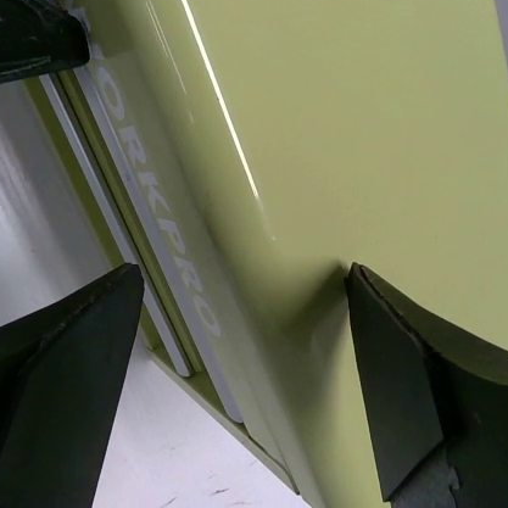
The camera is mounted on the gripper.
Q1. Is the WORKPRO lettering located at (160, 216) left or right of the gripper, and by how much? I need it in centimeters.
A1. It comes to 3.0 centimeters to the left.

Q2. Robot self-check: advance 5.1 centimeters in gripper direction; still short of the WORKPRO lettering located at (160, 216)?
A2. nope

